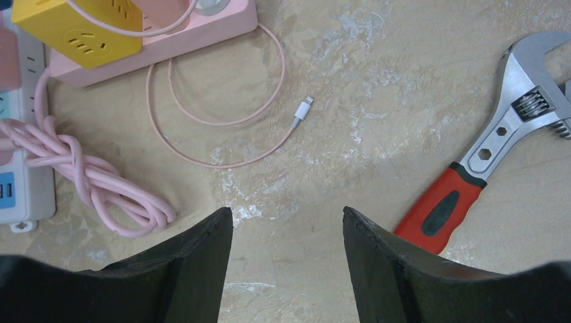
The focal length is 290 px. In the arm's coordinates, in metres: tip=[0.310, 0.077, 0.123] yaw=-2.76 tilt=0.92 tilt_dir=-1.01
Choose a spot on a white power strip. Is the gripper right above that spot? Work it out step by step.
White power strip: pixel (26, 183)
Going straight down, the gripper lands at: (316, 206)
Error right in the image ≈ -0.272 m
Error up in the image ≈ 0.022 m
Image right, in the arm's axes = (cos(yaw), sin(yaw)) = (cos(-2.76), sin(-2.76)) = (-0.928, -0.372)
Image up, in the arm's axes = (-sin(yaw), cos(yaw)) = (0.372, -0.928)
Move = error right × image right + error up × image up = -0.272 × (-0.928, -0.372) + 0.022 × (0.372, -0.928) = (0.261, 0.081) m
Goal = tip + move = (0.310, 0.077) + (0.261, 0.081) = (0.571, 0.158) m
Length of the move = √(0.261² + 0.081²) = 0.273 m
Lined up (within 0.02 m)? 0.273 ≥ 0.02, so no
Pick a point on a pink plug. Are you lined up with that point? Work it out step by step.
Pink plug: pixel (159, 16)
Going straight down, the gripper lands at: (316, 206)
Error right in the image ≈ -0.111 m
Error up in the image ≈ 0.149 m
Image right, in the arm's axes = (cos(yaw), sin(yaw)) = (cos(-2.76), sin(-2.76)) = (-0.928, -0.372)
Image up, in the arm's axes = (-sin(yaw), cos(yaw)) = (0.372, -0.928)
Move = error right × image right + error up × image up = -0.111 × (-0.928, -0.372) + 0.149 × (0.372, -0.928) = (0.158, -0.097) m
Goal = tip + move = (0.310, 0.077) + (0.158, -0.097) = (0.468, -0.020) m
Length of the move = √(0.158² + (-0.097)²) = 0.185 m
Lined up (within 0.02 m)? 0.185 ≥ 0.02, so no
